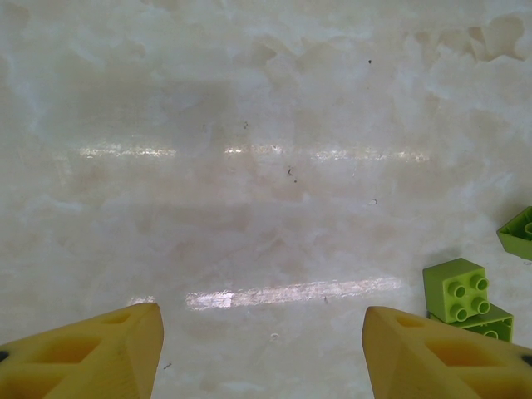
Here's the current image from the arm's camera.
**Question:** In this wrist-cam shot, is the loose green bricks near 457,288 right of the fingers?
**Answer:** Yes

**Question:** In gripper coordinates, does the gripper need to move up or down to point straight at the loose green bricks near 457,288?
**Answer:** down

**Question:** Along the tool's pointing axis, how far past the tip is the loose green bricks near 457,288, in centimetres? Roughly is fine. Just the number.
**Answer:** 9

